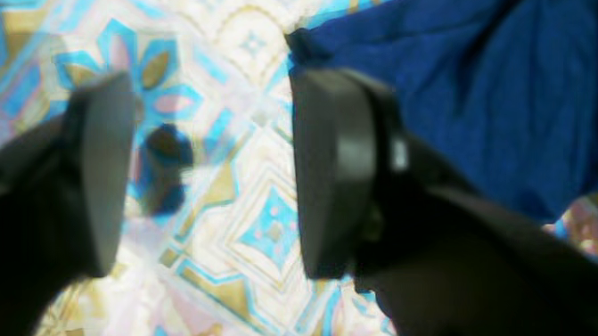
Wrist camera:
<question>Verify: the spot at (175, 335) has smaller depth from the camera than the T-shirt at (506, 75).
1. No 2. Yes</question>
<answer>2. Yes</answer>
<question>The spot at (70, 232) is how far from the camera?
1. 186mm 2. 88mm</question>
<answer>2. 88mm</answer>
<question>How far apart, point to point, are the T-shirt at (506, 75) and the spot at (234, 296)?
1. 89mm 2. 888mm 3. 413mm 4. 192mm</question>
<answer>4. 192mm</answer>
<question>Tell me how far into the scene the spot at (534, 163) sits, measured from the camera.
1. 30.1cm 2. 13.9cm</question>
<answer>1. 30.1cm</answer>
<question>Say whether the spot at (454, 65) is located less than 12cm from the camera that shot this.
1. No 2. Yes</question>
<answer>1. No</answer>
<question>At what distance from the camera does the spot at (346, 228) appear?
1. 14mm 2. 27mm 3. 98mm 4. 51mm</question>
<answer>3. 98mm</answer>
